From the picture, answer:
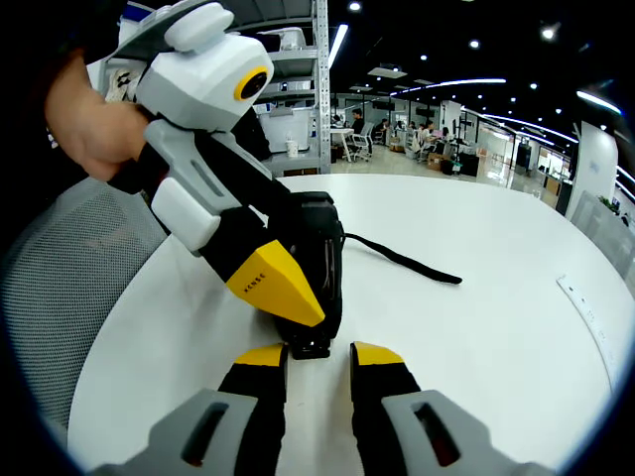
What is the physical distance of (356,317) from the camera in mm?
154

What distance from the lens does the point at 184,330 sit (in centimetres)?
13.7

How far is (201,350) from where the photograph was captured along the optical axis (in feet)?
0.407

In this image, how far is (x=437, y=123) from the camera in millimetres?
4500

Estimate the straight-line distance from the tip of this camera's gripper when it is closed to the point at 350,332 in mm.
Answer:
24

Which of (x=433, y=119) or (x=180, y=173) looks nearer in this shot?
(x=180, y=173)

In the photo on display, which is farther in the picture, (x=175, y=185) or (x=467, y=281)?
(x=467, y=281)

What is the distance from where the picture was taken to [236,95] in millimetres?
92

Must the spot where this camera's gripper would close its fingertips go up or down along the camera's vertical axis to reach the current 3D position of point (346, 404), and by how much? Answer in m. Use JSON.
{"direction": "down", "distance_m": 0.031}

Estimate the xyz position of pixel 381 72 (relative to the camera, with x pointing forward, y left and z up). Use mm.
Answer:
(3728, -1488, 4306)

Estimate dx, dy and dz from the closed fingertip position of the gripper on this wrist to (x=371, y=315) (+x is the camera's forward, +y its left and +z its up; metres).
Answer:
(0.029, -0.035, 0.008)

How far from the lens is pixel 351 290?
0.588ft

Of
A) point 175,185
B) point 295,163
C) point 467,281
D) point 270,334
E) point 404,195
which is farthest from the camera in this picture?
point 295,163

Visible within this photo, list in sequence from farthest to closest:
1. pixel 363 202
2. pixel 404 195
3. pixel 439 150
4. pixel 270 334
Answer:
pixel 439 150, pixel 404 195, pixel 363 202, pixel 270 334

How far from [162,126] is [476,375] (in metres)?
0.241

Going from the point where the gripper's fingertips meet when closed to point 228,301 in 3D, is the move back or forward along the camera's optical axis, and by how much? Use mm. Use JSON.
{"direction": "forward", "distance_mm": 41}

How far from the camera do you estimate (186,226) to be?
0.071m

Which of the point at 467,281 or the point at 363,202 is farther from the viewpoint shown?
the point at 363,202

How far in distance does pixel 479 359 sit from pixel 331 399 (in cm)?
11.2

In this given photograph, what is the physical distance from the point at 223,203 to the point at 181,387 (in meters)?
0.128

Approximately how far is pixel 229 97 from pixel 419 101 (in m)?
6.671

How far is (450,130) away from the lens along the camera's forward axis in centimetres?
418.1

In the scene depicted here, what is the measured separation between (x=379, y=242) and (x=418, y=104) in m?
6.525

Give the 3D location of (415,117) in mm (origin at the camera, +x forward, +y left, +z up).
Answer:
(4704, -2652, 3651)

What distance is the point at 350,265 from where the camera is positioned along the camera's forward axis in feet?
0.680

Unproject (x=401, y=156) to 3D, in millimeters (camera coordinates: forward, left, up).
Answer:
(4579, -1966, 2224)
